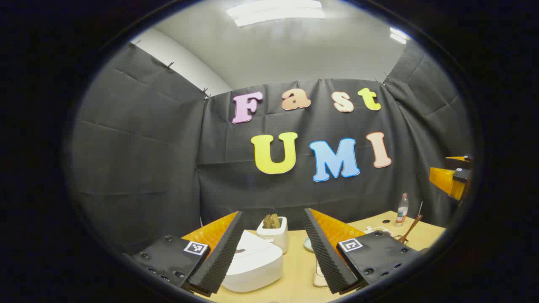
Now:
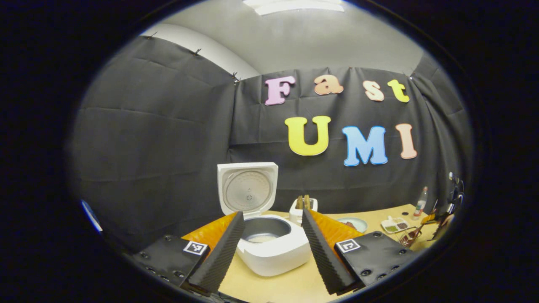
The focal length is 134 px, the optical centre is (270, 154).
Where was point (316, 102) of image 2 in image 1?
[282, 118]
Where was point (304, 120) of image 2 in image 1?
[270, 138]
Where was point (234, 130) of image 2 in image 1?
[201, 149]
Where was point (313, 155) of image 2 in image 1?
[281, 173]
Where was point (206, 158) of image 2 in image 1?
[174, 177]
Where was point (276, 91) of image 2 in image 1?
[243, 108]
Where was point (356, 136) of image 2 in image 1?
[324, 150]
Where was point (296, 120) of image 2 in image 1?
[262, 138]
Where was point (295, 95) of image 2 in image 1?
[262, 112]
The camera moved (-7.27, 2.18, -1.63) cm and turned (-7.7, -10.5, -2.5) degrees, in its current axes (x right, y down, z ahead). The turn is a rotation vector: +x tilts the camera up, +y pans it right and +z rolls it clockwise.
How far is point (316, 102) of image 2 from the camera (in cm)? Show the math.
Same point in image 1: (282, 118)
Lens distortion: too large to triangulate
Depth: about 98.4 cm
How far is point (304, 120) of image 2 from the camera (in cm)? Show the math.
Same point in image 1: (270, 138)
Lens distortion: too large to triangulate
Depth: about 99.0 cm
